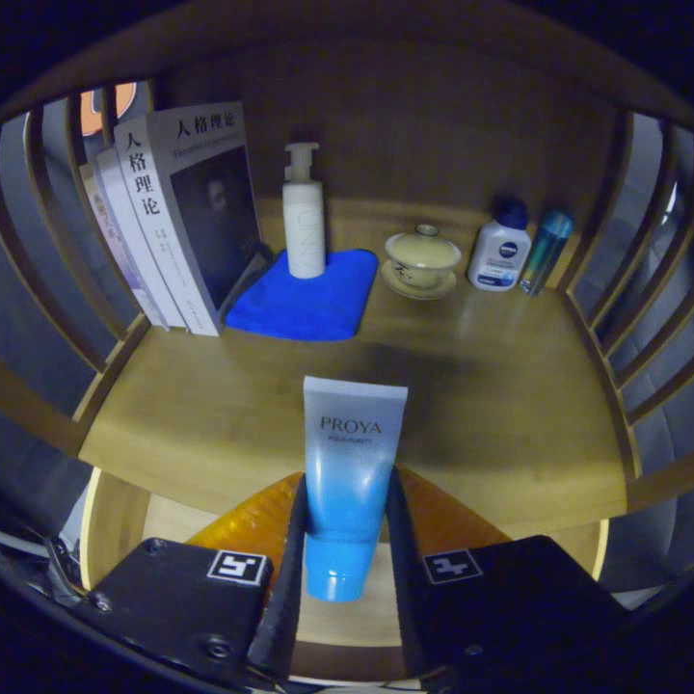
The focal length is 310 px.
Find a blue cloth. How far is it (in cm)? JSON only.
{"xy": [295, 309], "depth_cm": 28.1}
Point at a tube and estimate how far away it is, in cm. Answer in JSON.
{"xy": [356, 411], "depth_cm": 12.3}
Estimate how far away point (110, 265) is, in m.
0.207
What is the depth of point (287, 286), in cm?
30.4
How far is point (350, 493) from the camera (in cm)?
12.2
